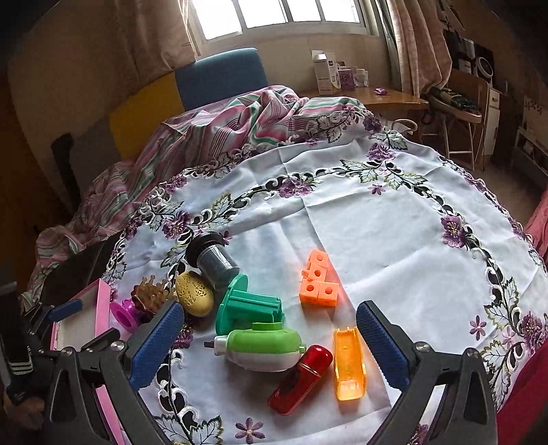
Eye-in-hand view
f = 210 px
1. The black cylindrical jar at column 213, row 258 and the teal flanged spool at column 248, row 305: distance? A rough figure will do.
About 75mm, straight-line.
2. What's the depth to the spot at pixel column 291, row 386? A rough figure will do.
Looks like 143mm.
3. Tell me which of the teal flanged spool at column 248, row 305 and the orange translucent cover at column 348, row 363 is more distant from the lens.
The teal flanged spool is the more distant one.
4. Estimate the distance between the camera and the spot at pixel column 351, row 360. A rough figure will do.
It's about 144mm away.
